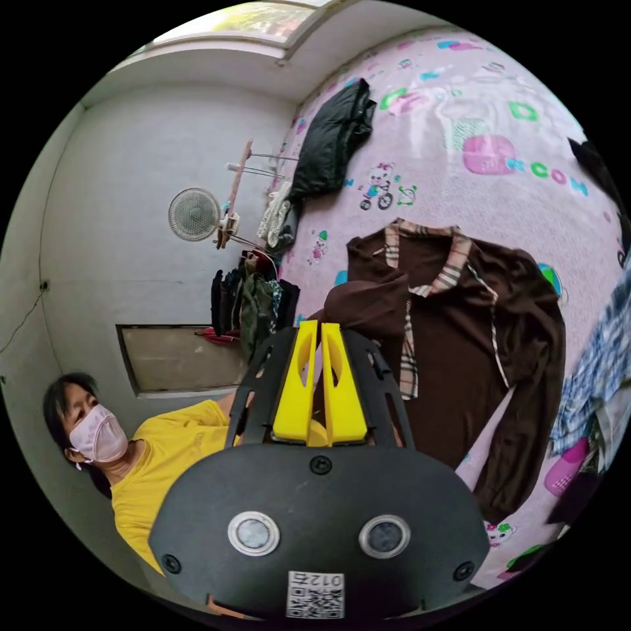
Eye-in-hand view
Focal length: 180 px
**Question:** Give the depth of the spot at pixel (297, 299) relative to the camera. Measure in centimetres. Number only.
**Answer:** 99.6

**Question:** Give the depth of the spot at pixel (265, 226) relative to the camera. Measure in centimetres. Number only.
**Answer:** 110.6

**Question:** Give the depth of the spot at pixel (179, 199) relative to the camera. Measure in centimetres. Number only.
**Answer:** 67.2

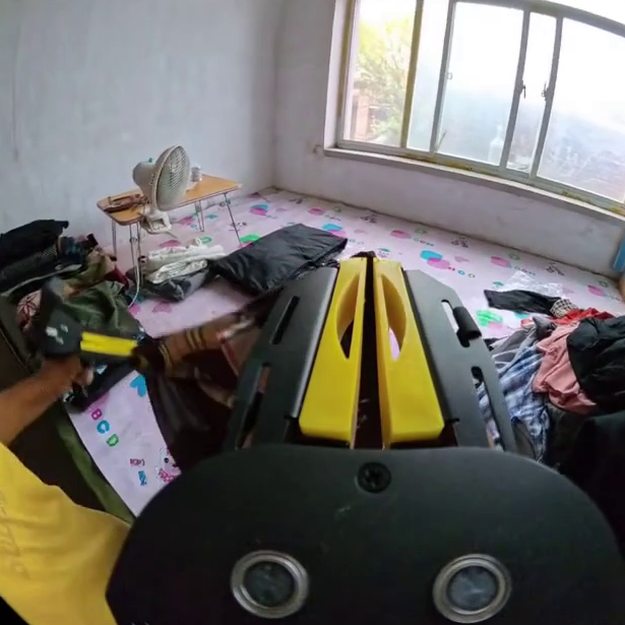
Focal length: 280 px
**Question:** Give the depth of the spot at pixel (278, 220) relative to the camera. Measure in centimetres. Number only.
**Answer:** 236.3

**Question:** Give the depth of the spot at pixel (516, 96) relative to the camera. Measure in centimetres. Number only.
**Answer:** 146.8

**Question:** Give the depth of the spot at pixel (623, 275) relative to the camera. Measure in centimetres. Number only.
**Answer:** 150.5

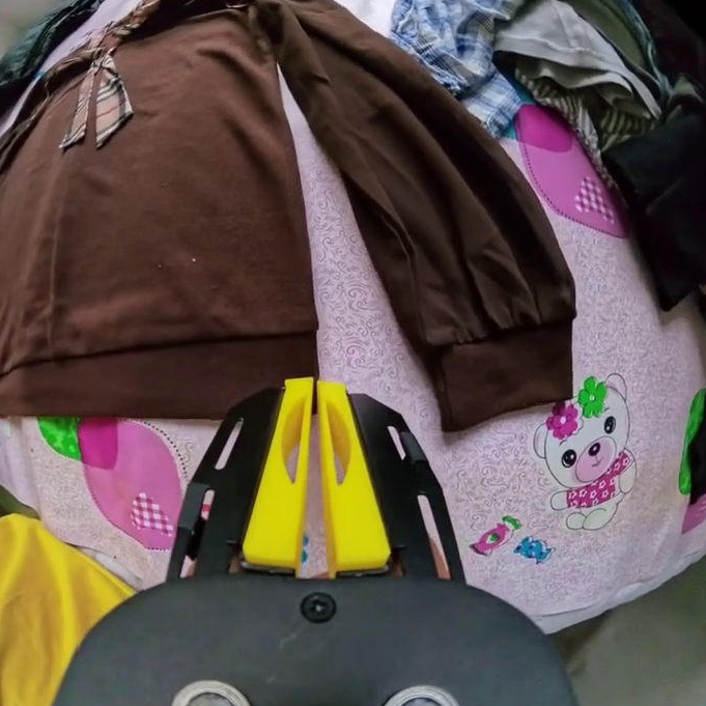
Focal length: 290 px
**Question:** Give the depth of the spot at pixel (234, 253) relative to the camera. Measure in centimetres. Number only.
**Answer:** 21.5

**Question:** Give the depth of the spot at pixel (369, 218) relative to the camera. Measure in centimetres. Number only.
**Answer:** 21.1

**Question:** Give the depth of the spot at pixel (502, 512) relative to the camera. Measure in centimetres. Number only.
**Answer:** 21.8

